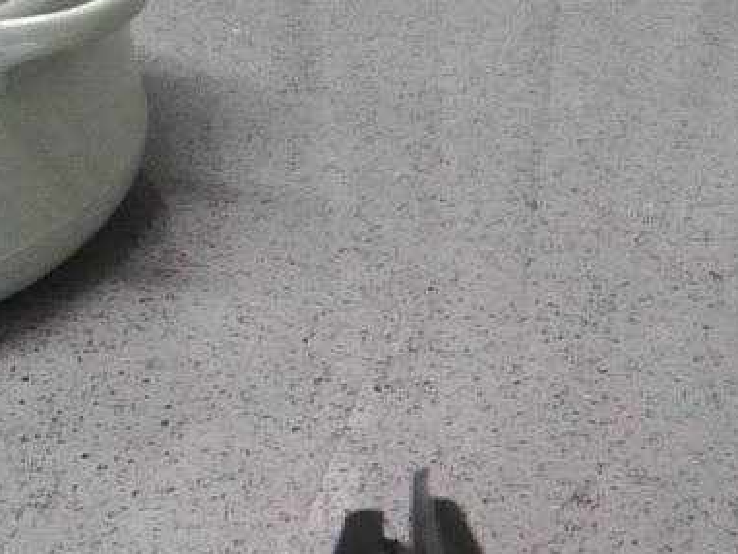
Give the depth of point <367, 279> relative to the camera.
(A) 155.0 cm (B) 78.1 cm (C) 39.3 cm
(C) 39.3 cm

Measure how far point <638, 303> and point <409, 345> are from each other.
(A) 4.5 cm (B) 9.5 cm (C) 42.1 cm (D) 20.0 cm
(B) 9.5 cm

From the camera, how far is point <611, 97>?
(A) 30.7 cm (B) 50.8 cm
(B) 50.8 cm

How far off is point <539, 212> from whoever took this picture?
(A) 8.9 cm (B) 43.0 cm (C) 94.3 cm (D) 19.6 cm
(B) 43.0 cm

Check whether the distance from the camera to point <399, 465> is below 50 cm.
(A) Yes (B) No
(A) Yes

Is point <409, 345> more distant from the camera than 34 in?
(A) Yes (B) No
(B) No

